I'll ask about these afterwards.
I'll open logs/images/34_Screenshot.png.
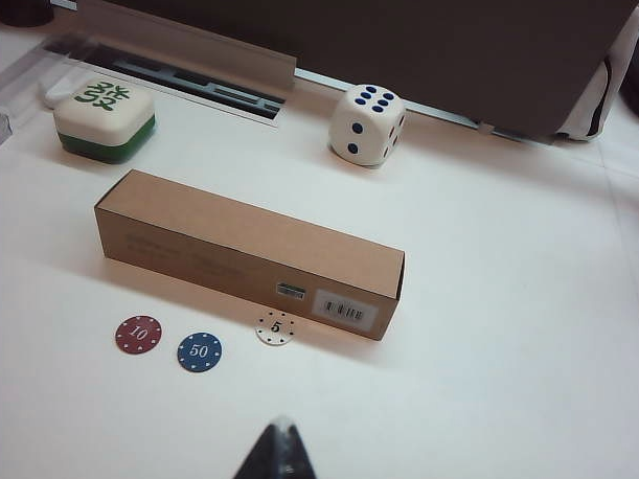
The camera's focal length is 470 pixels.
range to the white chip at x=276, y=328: 18.1 inches
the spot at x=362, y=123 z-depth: 24.4 inches
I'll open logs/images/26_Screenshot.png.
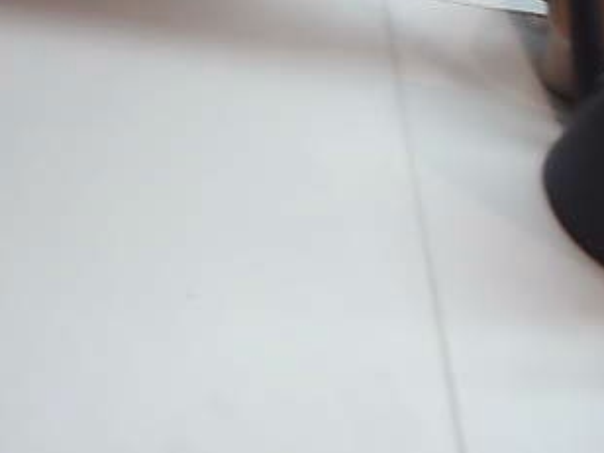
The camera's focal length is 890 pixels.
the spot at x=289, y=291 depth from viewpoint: 19.9 inches
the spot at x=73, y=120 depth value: 21.8 inches
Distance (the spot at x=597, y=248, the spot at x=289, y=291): 8.4 inches
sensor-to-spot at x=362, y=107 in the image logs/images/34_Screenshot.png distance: 24.3 inches
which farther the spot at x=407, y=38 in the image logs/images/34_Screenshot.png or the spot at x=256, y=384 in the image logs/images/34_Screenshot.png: the spot at x=407, y=38 in the image logs/images/34_Screenshot.png
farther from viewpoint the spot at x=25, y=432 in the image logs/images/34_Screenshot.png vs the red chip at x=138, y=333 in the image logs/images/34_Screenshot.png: the red chip at x=138, y=333 in the image logs/images/34_Screenshot.png
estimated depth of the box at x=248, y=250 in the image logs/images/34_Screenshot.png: 17.2 inches
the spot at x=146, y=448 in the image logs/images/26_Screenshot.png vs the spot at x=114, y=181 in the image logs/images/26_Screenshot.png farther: the spot at x=114, y=181 in the image logs/images/26_Screenshot.png
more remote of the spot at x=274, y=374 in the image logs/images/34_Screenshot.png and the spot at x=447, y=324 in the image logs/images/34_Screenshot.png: the spot at x=447, y=324 in the image logs/images/34_Screenshot.png
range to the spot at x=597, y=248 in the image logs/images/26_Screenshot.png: 22.7 inches
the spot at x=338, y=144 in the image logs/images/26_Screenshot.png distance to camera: 23.4 inches
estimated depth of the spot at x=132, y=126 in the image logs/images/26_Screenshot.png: 22.1 inches
